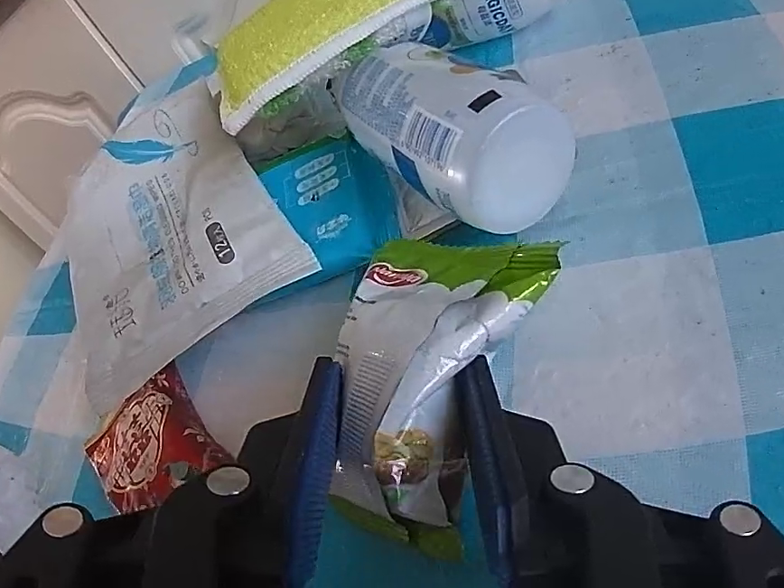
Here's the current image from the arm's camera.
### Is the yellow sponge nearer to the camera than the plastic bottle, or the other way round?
the plastic bottle

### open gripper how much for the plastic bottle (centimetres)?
3.9 cm

